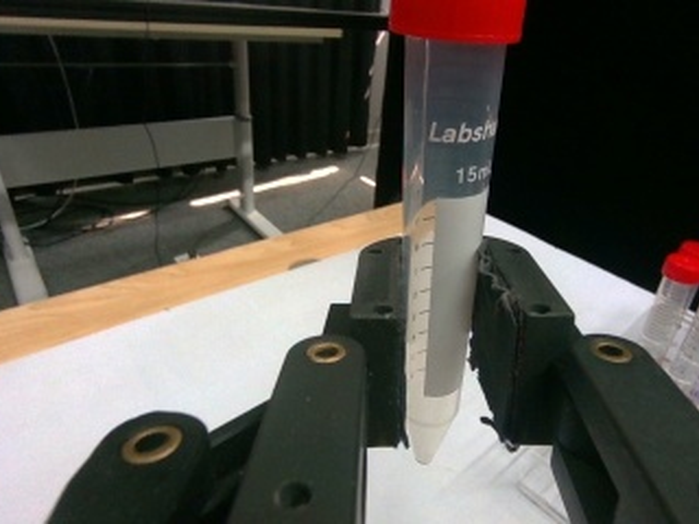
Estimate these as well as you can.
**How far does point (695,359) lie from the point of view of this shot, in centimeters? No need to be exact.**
Around 27 centimeters.

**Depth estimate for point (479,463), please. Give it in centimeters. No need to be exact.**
Depth: 28 centimeters.

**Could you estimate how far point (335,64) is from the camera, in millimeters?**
Around 2368 millimeters.

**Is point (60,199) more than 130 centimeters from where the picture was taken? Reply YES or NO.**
YES

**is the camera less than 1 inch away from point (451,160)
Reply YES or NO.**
NO

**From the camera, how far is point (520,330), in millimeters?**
67 millimeters.

